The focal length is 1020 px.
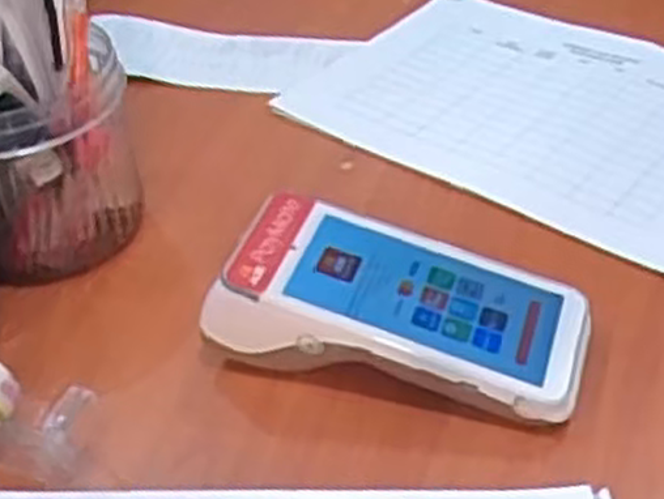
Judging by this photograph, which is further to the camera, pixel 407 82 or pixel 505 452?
pixel 407 82

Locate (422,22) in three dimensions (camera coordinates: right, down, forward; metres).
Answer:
(0.067, -0.166, 0.741)

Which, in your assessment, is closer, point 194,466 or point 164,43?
point 194,466

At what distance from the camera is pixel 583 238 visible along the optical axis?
1.821 ft

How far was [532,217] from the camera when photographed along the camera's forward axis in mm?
574

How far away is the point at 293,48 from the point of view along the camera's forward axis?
732 millimetres

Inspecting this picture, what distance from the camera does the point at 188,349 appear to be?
0.52 meters

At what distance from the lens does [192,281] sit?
560mm

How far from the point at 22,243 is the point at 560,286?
0.916ft

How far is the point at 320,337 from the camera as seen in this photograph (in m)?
0.46

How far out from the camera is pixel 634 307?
524 mm

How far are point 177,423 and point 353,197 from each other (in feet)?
0.67

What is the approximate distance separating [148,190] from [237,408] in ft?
0.60

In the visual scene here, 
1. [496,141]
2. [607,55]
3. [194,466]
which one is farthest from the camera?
[607,55]

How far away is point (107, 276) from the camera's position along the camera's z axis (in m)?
0.56

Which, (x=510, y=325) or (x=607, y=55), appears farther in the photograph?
(x=607, y=55)

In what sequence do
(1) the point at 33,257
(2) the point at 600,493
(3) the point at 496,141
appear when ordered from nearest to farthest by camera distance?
(2) the point at 600,493 → (1) the point at 33,257 → (3) the point at 496,141

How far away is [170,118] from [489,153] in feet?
0.71

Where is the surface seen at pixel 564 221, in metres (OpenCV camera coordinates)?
(0.129, -0.016, 0.568)

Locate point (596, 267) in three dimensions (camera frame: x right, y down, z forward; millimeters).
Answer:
(141, 9, 543)

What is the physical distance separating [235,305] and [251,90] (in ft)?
0.88

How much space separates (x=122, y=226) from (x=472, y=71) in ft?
0.89

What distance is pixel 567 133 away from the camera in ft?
2.08
